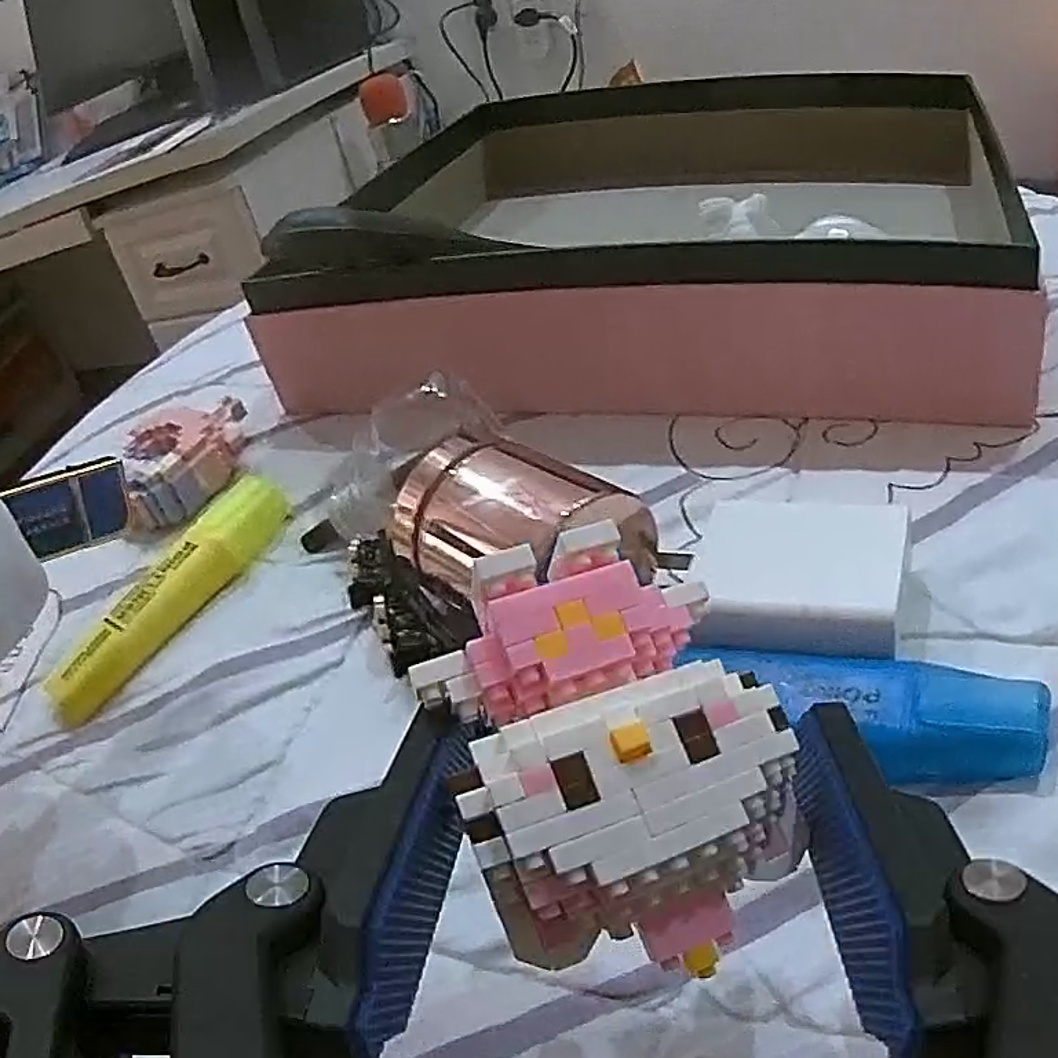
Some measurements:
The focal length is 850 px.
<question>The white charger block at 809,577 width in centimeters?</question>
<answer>4.6</answer>
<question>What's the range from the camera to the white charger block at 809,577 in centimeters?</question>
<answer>18.0</answer>
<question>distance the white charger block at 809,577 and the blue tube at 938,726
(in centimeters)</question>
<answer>4.4</answer>
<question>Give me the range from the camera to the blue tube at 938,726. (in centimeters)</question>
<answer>15.2</answer>
